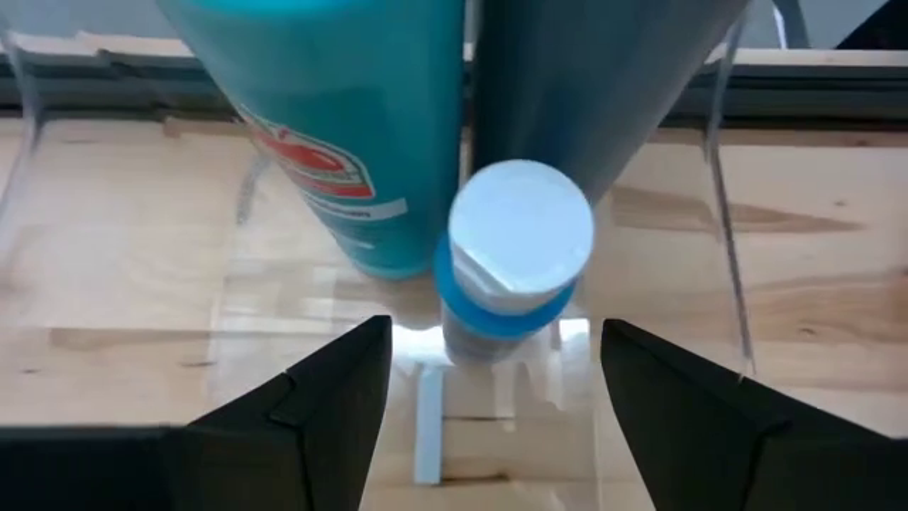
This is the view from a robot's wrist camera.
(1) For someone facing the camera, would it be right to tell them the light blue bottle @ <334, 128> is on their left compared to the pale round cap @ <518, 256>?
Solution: No
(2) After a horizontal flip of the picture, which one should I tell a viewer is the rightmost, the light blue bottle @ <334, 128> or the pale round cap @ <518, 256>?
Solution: The light blue bottle
